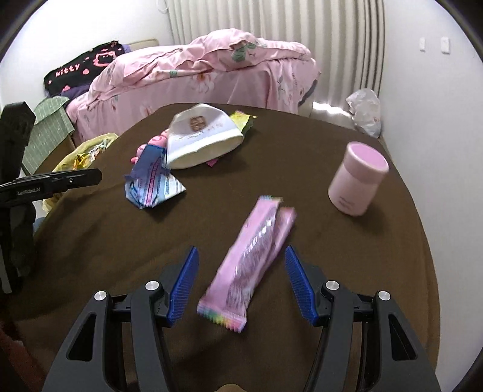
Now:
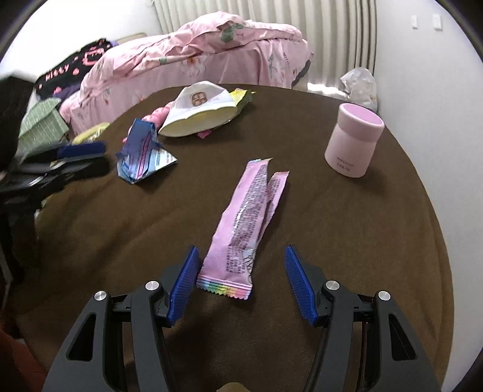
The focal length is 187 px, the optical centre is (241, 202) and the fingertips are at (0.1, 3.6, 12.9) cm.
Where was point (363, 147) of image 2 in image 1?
[365, 189]
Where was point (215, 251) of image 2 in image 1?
[217, 286]
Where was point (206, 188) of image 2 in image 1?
[213, 221]
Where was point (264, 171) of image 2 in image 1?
[272, 213]
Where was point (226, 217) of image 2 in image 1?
[232, 255]
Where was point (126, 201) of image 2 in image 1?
[134, 224]
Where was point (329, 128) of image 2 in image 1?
[333, 160]
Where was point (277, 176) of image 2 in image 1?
[282, 212]
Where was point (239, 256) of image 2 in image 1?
[239, 293]
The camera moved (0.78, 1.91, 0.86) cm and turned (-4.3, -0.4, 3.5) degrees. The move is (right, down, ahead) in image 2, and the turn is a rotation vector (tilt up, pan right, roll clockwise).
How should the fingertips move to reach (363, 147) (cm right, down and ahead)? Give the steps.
Match in image 1: (365, 189)
Lens distortion: too large to triangulate
Depth by eye: about 14.5 cm
Right of the camera: about 11.6 cm
Down from the camera: about -5.3 cm
From the fingertips = (right, down, depth) - fingertips = (11.6, -5.3, 14.5) - (0.1, 3.6, 12.9) = (11.5, -8.9, 1.6) cm
Between the fingers? no
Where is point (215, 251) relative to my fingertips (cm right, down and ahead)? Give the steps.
Match in image 1: (217, 286)
Lens distortion: too large to triangulate
Depth by eye: about 11.2 cm
Right of the camera: about -1.7 cm
Down from the camera: about 3.0 cm
From the fingertips = (right, down, depth) - fingertips = (-1.7, 3.0, 11.2) - (0.1, 3.6, 12.9) = (-1.8, -0.6, -1.7) cm
Between the fingers? maybe
